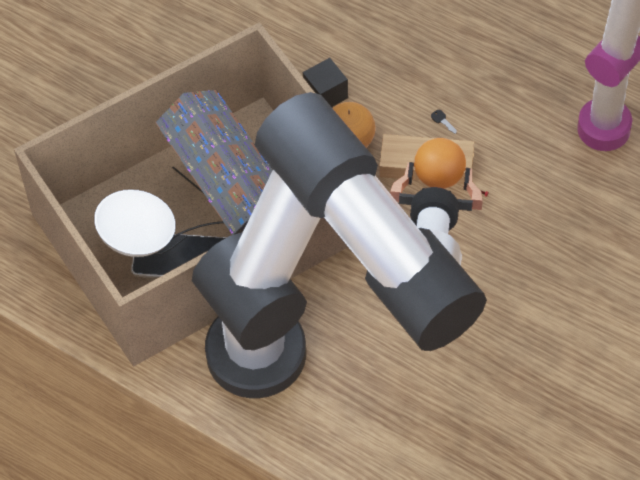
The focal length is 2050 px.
Question: Please work out how wide the bowl is.
Answer: 11 centimetres

